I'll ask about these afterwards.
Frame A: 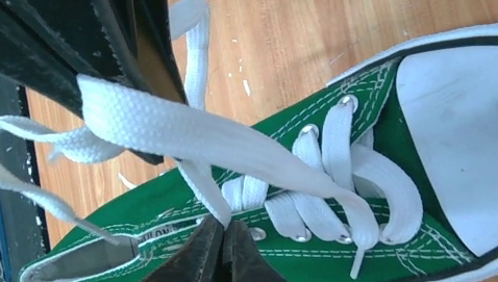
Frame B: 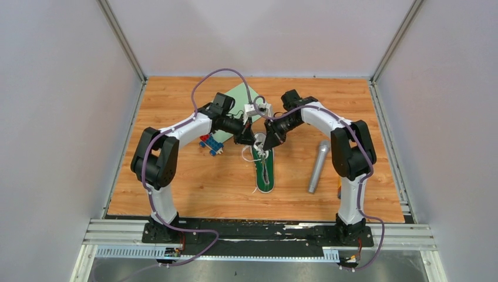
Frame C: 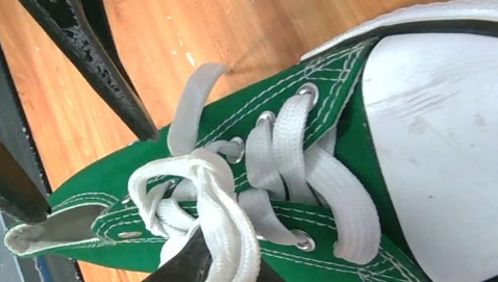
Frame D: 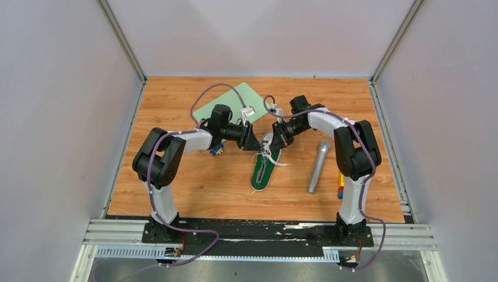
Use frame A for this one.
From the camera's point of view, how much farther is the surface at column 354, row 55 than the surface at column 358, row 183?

It's 5.1 centimetres farther away.

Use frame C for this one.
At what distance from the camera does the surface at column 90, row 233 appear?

Estimated at 20.5 centimetres.

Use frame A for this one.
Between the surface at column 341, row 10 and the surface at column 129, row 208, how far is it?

~13.7 centimetres

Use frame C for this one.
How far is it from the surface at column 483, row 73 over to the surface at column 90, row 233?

Around 17.4 centimetres, point to point.

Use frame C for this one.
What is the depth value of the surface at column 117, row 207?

18.9 centimetres from the camera.

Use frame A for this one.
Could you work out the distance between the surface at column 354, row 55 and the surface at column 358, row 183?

About 7.4 centimetres apart.

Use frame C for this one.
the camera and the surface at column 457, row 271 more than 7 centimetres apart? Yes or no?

yes

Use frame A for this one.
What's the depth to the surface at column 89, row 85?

About 8.7 centimetres.

